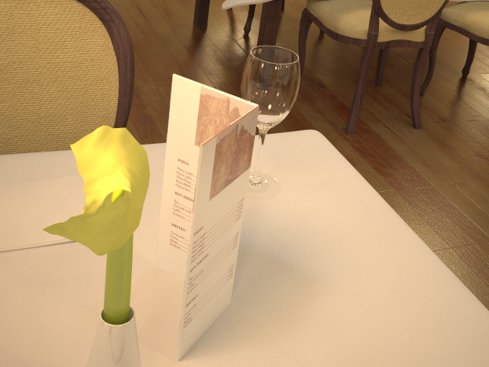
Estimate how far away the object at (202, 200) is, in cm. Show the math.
Edges: (207, 86), (178, 360)
Real size ~ 31.6 cm
Size in the image = sqrt((207 - 178)**2 + (360 - 86)**2) = 276 px
Focal length ~ 700 px
Depth = focal length * real size / size in the image = 700 * 31.6 / 276 = 80.1 cm
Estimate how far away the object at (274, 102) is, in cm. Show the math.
Edges: (266, 45), (266, 184)
Real size ~ 21.6 cm
Size in the image = 184 - 45 = 139 px
Depth = focal length * real size / size in the image = 700 * 21.6 / 139 = 108.8 cm
